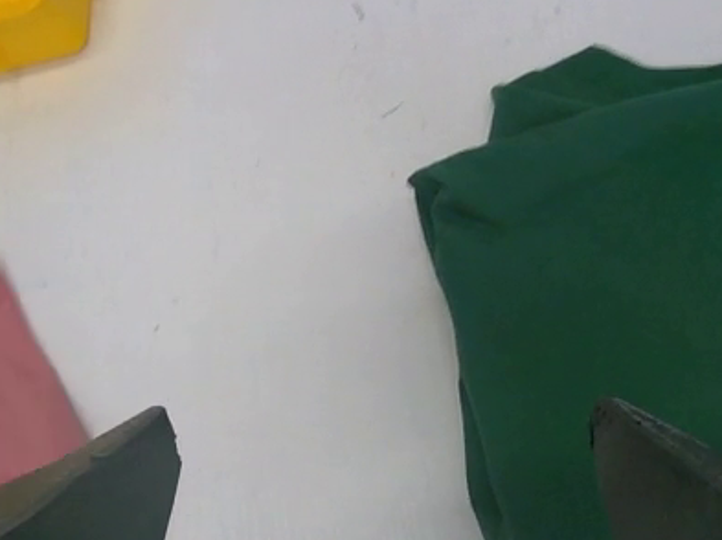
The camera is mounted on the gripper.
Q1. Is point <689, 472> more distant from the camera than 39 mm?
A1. Yes.

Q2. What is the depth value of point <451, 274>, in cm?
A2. Maybe 29.1 cm.

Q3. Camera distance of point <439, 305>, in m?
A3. It's about 0.319 m away.

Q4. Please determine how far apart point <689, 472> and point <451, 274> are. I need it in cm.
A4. Around 19.6 cm, point to point.

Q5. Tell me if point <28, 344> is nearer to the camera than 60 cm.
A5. Yes.

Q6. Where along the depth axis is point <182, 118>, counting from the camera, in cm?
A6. Close to 40.5 cm.

